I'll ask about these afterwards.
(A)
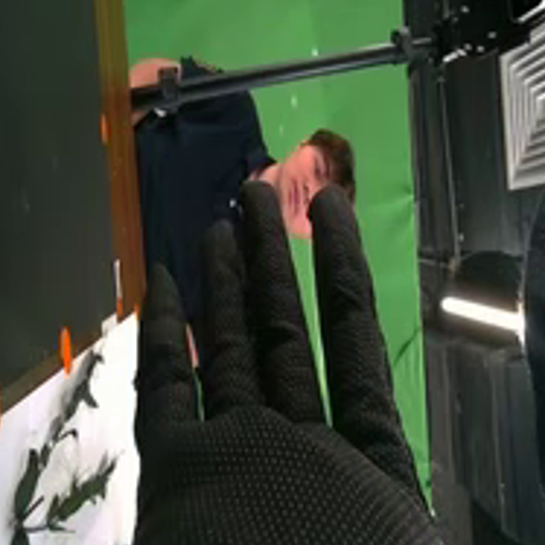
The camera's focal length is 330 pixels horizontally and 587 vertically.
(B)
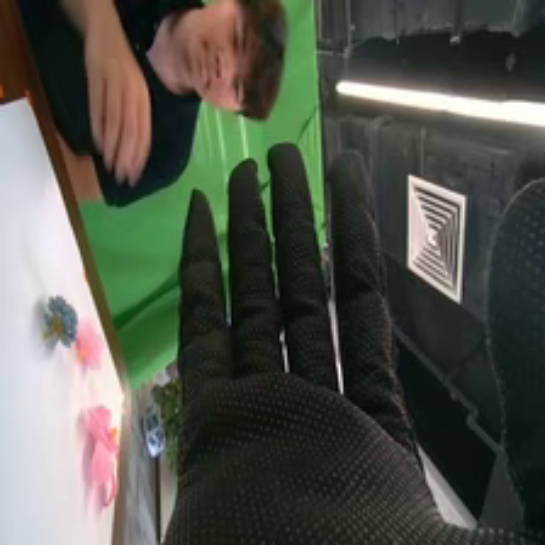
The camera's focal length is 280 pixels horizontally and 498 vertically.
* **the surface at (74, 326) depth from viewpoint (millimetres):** 304
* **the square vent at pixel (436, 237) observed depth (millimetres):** 1974
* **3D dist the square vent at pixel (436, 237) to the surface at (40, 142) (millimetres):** 2189
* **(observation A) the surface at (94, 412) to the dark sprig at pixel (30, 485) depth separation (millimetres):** 83
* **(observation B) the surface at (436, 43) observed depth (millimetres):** 1821
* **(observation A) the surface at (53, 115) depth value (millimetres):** 227
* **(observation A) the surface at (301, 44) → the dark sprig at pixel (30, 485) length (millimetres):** 1018
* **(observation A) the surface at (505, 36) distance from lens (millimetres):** 435
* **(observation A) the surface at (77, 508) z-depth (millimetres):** 232
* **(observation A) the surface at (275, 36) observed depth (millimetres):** 1045
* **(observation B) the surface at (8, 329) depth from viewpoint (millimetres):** 235
